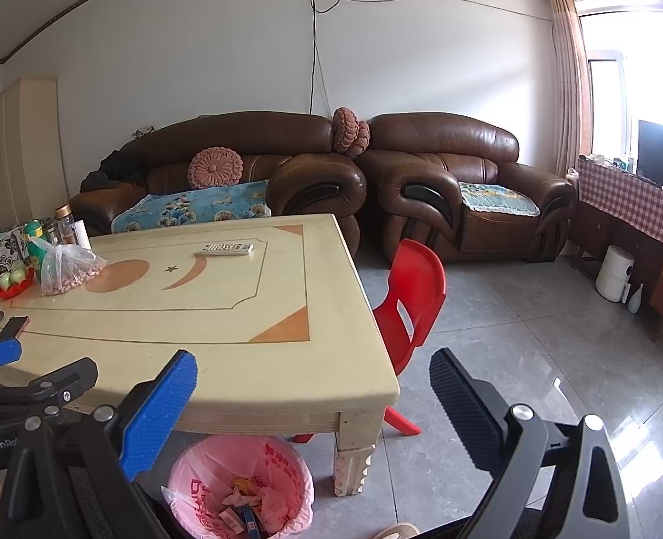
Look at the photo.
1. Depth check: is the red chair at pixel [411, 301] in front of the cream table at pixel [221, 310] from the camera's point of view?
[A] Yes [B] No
[B] No
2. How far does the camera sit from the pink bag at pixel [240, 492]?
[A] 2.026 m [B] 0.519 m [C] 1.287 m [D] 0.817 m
[B] 0.519 m
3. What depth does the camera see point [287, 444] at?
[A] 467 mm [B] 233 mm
[A] 467 mm
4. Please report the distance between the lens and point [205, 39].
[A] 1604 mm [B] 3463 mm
[A] 1604 mm
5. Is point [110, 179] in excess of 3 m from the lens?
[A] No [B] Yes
[A] No
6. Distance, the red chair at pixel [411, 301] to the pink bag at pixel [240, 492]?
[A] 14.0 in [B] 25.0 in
[B] 25.0 in
